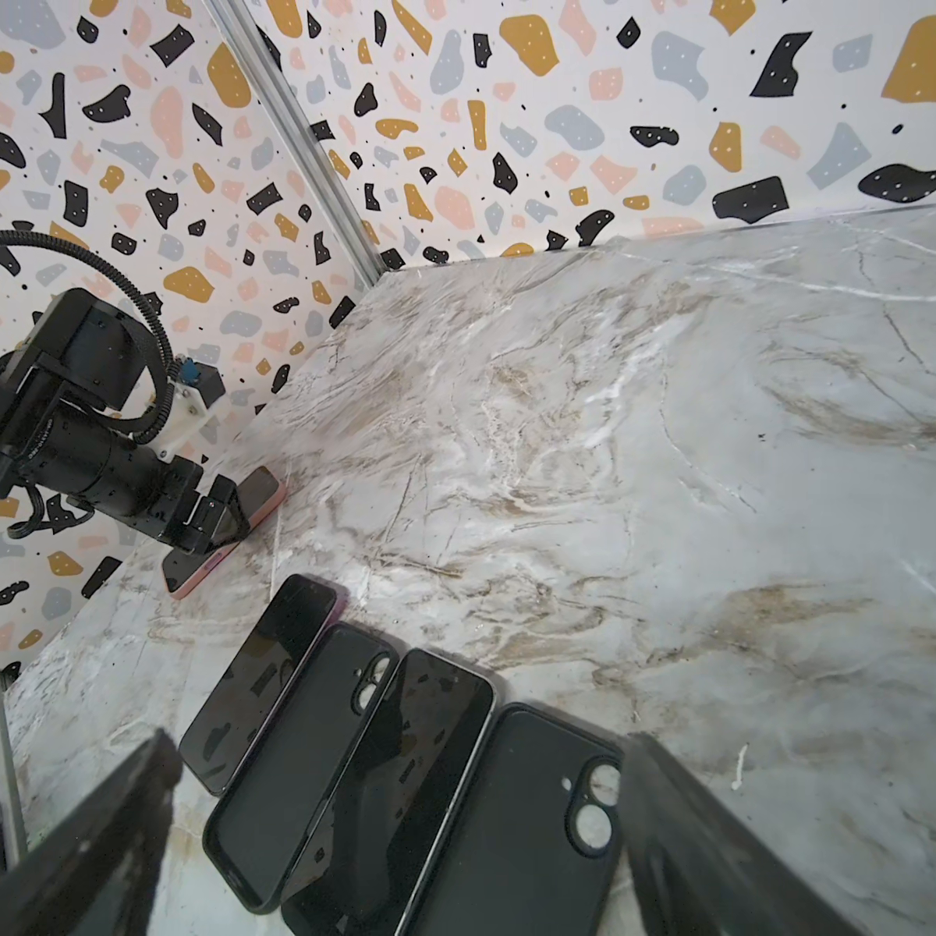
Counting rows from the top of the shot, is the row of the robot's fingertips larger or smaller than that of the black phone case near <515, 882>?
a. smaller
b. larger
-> a.
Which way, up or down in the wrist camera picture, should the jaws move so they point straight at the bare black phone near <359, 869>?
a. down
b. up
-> a.
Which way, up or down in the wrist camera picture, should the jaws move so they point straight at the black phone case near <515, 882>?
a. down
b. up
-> a.
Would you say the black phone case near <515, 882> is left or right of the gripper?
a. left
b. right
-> b.
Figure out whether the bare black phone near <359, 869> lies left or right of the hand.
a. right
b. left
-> b.
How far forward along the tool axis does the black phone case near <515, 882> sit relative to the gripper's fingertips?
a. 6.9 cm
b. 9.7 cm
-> a.
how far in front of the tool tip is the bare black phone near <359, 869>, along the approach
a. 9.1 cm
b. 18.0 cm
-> a.
